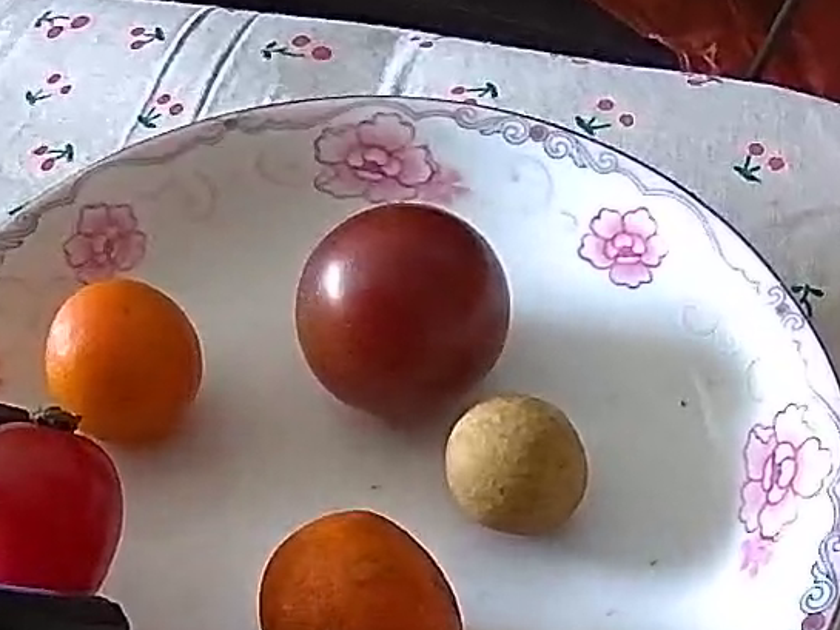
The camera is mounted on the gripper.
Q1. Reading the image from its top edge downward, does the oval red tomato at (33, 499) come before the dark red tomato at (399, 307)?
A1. No

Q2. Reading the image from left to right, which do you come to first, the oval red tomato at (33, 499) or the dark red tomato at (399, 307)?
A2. The oval red tomato

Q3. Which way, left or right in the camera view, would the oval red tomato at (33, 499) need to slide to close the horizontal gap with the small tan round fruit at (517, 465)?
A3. Right

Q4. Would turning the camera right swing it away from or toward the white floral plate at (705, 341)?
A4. Toward

